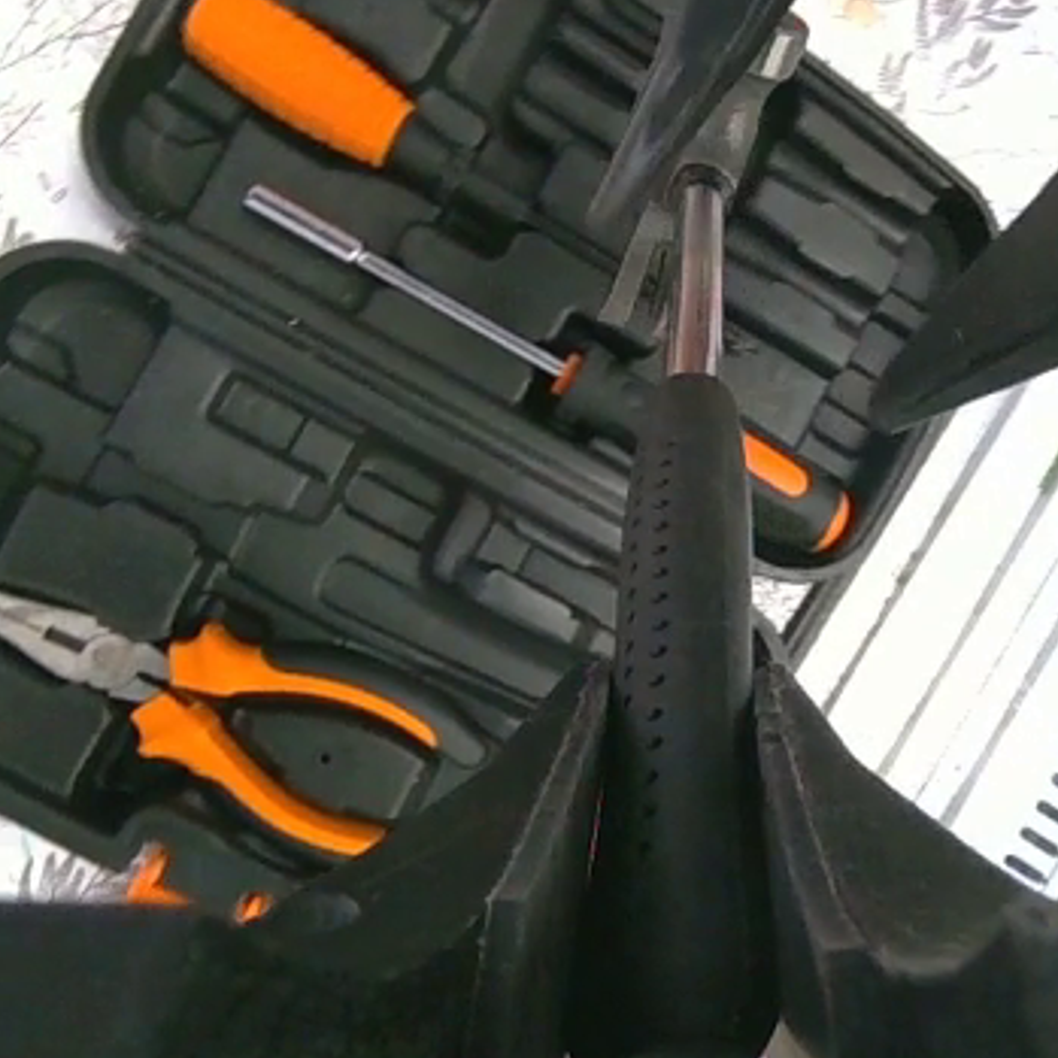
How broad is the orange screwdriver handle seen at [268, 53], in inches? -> Probably around 1.1 in.
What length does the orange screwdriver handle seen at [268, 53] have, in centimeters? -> I'd say 6.2 cm.
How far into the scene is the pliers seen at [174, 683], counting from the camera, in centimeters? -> It's roughly 32.5 cm from the lens.
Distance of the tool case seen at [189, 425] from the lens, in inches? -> Close to 12.7 in.
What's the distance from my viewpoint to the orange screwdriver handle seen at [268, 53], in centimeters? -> Roughly 32.2 cm.
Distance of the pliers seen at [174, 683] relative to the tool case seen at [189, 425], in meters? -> About 0.071 m, straight-line.
